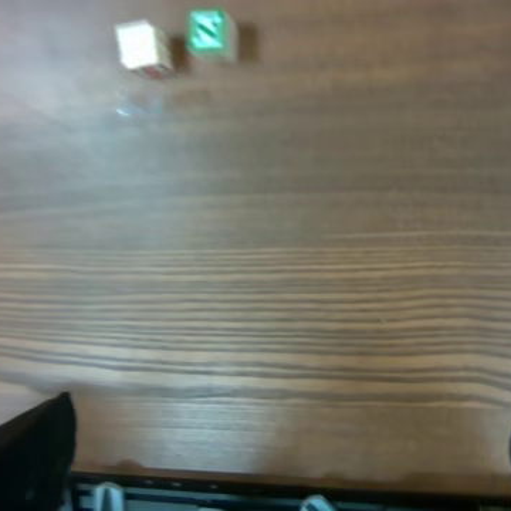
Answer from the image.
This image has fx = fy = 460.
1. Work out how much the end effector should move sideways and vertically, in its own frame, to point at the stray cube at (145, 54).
left: 4.7 in, then up: 2.5 in
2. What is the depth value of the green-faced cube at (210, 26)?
13.8 in
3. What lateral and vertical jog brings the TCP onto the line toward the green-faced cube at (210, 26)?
left: 2.6 in, then up: 3.3 in
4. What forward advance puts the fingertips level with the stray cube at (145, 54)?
12.8 in
